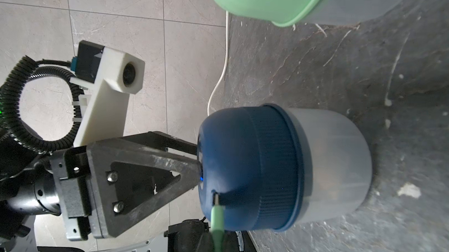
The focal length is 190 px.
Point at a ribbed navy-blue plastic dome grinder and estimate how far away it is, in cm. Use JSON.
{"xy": [249, 152], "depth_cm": 10.8}
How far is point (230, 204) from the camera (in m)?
0.109
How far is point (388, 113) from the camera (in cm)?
11.6
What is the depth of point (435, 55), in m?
0.094
